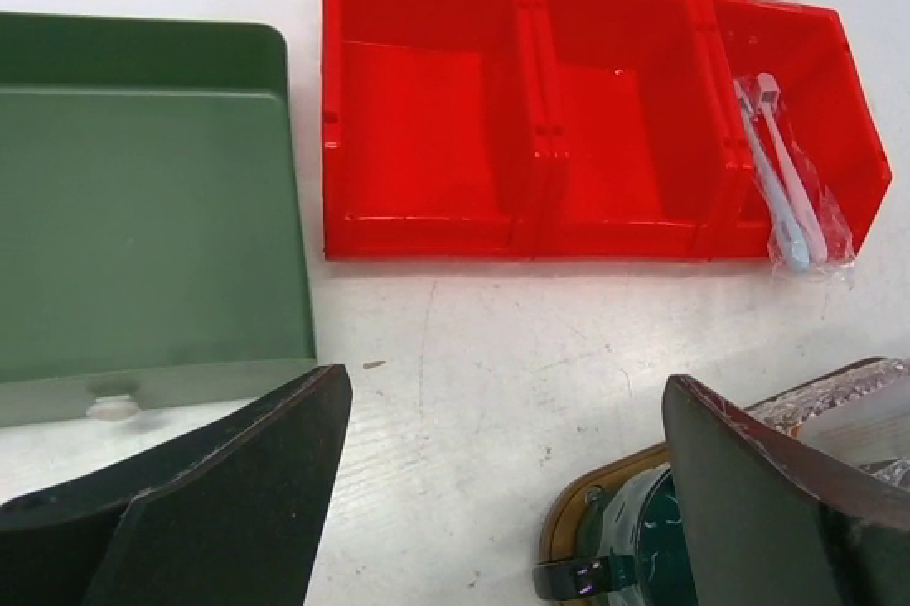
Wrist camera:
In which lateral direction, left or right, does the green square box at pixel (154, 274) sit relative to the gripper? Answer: left
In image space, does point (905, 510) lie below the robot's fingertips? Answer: yes
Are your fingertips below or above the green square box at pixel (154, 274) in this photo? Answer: below
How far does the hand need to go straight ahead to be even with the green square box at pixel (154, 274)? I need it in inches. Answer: 6.1 in
